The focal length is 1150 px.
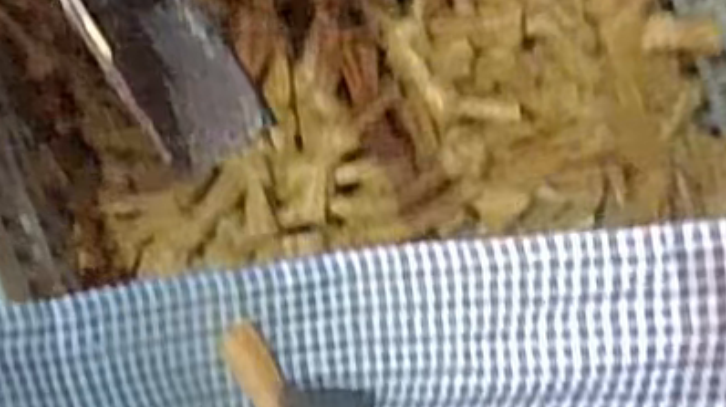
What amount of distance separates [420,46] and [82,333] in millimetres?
246

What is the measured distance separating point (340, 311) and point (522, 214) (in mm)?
156

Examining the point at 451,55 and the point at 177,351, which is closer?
the point at 177,351

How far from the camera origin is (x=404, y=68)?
1.850 feet

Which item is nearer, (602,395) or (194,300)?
(602,395)

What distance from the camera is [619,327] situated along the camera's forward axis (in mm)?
379

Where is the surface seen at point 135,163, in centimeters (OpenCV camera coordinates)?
(-12.8, -2.3, 64.4)

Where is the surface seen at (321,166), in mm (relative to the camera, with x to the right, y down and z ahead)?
(-20, -17, 552)

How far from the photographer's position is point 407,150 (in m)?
0.563

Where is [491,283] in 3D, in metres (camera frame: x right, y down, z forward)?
(0.043, 0.028, 0.403)

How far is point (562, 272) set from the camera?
391 mm

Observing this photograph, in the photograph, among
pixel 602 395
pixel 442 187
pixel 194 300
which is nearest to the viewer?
pixel 602 395

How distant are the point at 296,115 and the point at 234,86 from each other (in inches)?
11.85

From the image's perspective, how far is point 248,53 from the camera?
1.918 feet

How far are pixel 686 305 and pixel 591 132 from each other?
20.2 cm

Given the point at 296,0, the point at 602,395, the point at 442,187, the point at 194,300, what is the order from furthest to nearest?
the point at 296,0 → the point at 442,187 → the point at 194,300 → the point at 602,395

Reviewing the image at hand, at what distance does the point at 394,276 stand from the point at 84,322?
0.111 metres

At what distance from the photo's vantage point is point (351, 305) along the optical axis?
1.364 ft

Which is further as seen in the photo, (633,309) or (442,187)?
(442,187)

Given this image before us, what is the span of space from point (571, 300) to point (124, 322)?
0.151 meters

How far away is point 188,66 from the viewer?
0.288 meters

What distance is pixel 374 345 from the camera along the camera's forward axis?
412mm

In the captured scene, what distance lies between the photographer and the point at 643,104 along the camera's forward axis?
0.596 metres
